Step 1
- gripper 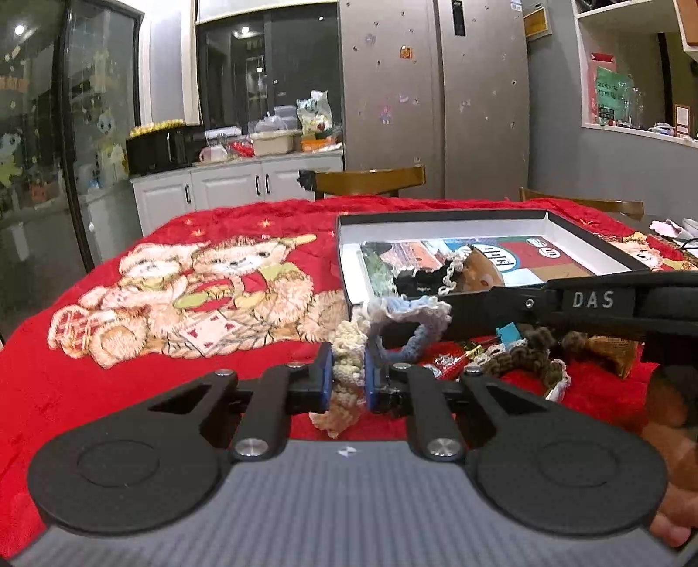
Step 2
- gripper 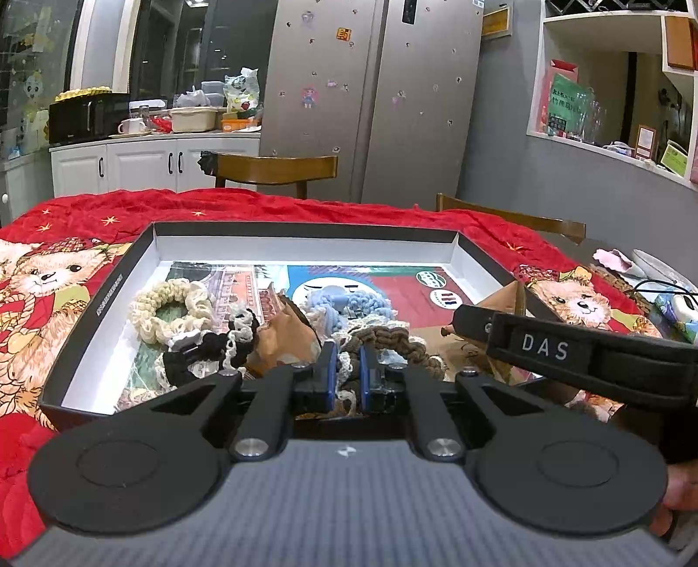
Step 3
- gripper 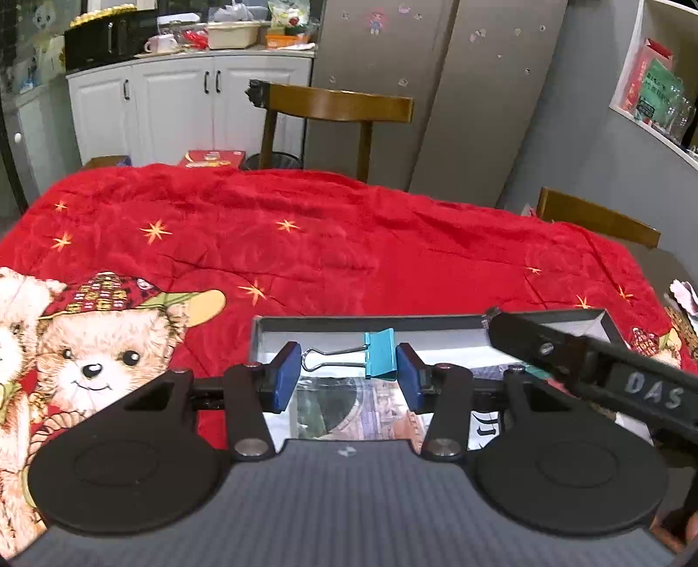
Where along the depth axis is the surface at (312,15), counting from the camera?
125 cm.
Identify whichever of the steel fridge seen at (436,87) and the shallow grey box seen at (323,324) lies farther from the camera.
The steel fridge.
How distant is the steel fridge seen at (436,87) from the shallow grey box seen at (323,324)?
117 cm.
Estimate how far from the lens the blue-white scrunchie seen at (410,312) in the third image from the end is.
14 cm.
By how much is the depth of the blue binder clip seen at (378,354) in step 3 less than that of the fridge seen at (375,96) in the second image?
106 cm.
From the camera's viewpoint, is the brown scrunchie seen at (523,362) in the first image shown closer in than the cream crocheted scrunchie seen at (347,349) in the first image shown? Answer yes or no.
No.
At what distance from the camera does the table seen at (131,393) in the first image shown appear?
19 cm.
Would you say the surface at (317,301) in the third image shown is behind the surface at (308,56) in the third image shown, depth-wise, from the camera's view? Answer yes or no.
No.
